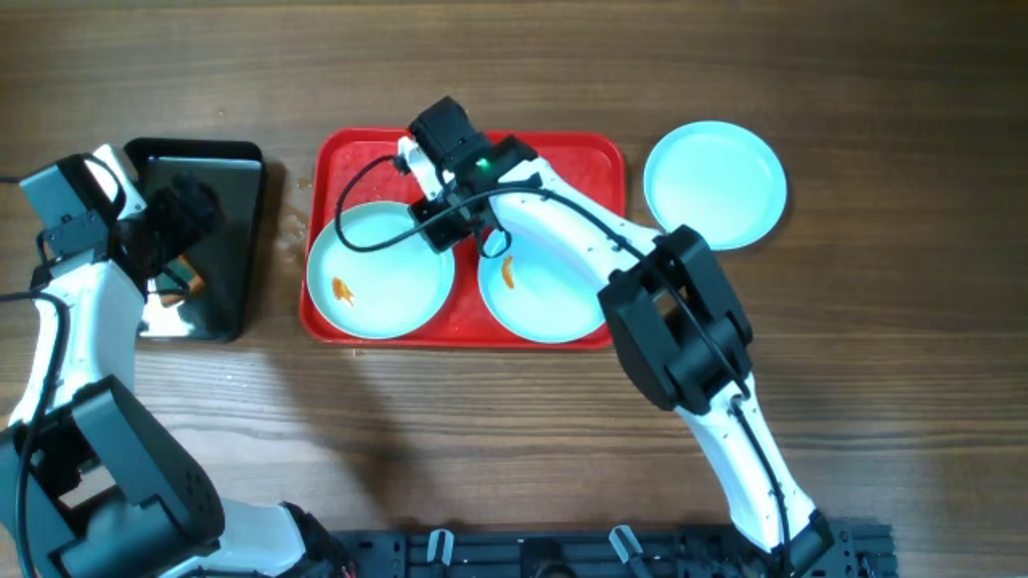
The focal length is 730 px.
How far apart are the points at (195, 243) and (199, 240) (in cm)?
0.6
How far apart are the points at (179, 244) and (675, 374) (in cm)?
53.2
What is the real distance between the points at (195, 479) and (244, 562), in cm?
13.7
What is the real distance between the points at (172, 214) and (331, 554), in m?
0.38
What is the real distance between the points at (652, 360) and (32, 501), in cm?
40.9
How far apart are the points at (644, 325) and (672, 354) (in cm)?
3.5
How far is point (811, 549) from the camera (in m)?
0.69
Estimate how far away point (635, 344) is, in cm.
54.9
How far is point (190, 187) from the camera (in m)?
0.78
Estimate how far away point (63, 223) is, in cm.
63.4
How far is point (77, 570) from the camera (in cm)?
43.2
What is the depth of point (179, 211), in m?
0.76
